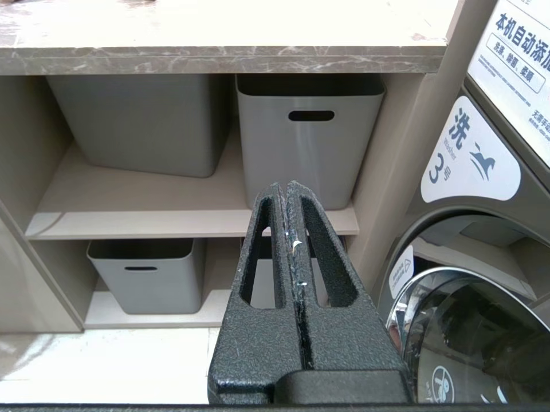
(1) How far away does the grey tubs at column 310, row 138 sit from the point where this was shot? A rough figure will do.
Solution: approximately 27 inches
(2) Between the spot at column 386, row 20 and the spot at column 205, row 220, which is further from where the shot was taken?
Solution: the spot at column 205, row 220
(3) How far would I have to move to get from the spot at column 432, row 49 to the grey tubs at column 310, row 138 in a straight line? A rough figure will do.
Solution: approximately 10 inches
